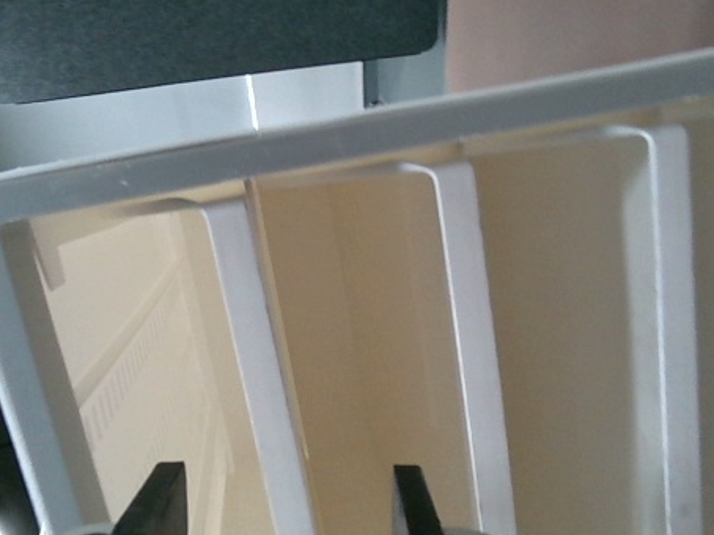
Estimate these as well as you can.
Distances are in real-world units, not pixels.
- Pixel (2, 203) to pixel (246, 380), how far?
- roughly 80 mm
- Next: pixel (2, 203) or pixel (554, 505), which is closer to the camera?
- pixel (2, 203)
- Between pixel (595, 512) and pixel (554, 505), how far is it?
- roughly 17 mm
